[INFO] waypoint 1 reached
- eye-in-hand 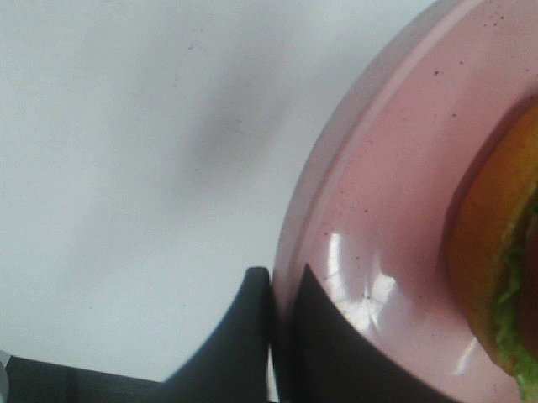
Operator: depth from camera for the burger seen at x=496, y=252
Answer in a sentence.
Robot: I'd estimate 12.8 centimetres.
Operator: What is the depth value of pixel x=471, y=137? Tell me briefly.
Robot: Depth: 13.1 centimetres.
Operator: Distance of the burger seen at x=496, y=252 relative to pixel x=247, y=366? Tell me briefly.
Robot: 9.3 centimetres
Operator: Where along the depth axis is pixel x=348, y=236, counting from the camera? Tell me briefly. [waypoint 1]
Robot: About 12.5 centimetres from the camera.
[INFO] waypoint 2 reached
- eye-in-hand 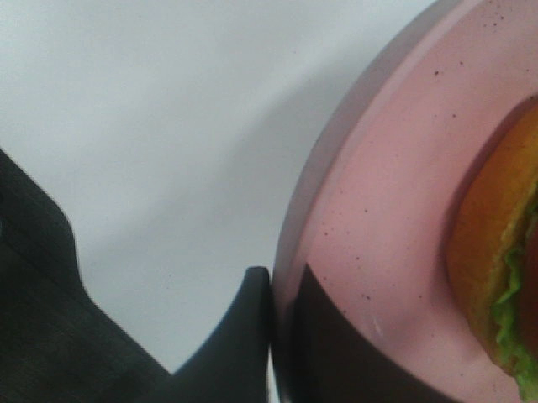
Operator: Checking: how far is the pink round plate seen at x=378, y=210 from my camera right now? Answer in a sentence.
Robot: That's 12.8 centimetres.
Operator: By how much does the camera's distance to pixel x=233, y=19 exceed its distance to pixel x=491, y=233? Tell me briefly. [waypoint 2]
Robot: 11.3 centimetres farther.
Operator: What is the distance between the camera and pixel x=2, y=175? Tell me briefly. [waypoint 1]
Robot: 20.3 centimetres.
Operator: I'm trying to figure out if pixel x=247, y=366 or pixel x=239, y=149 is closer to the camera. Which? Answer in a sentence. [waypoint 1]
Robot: Pixel x=247, y=366 is closest.
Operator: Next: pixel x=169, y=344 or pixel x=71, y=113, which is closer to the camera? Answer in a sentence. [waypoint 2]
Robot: I'd say pixel x=71, y=113.
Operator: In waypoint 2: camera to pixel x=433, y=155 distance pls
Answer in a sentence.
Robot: I'd estimate 13.0 centimetres.
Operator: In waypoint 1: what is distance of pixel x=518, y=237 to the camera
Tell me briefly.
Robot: Looks like 12.7 centimetres.
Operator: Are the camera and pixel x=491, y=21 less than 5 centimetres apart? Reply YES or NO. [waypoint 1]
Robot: NO
